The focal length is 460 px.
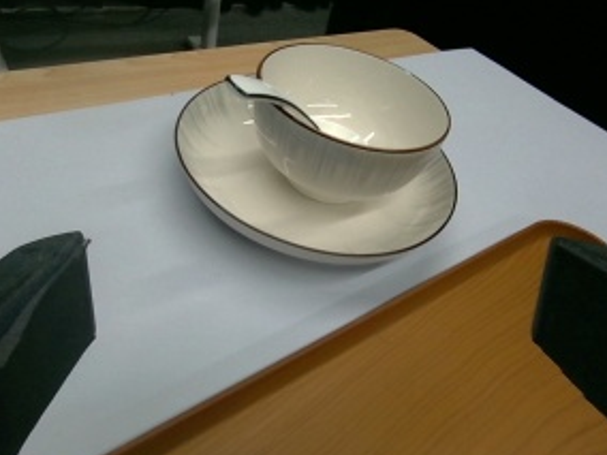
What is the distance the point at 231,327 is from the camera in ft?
0.80

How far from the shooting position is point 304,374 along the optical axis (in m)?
0.23

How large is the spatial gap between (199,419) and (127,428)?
31mm

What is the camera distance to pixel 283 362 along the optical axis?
0.24 meters

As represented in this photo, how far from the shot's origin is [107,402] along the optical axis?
199 millimetres

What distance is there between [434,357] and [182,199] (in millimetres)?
183

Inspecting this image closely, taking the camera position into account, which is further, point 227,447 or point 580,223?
point 580,223

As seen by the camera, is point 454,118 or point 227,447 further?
point 454,118

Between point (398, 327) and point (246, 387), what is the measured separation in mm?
98

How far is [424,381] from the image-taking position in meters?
0.25

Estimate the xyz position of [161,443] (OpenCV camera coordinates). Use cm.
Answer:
(-6.1, 9.3, 19.3)

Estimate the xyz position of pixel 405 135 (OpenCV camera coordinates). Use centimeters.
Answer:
(7.3, -6.7, 34.4)

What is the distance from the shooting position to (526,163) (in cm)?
45.3

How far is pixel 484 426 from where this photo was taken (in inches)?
9.47

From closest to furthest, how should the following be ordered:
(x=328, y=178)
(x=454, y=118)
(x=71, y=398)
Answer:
1. (x=71, y=398)
2. (x=328, y=178)
3. (x=454, y=118)

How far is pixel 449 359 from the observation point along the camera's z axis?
265mm

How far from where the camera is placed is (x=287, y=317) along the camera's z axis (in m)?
0.26

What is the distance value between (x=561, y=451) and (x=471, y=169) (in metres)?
0.24

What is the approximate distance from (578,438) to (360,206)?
18.3cm

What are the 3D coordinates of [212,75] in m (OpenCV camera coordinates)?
(-0.092, -0.153, 0.461)

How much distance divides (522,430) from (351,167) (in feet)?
0.55

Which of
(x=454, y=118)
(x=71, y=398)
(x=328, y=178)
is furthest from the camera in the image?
(x=454, y=118)

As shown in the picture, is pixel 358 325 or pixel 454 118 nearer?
pixel 358 325
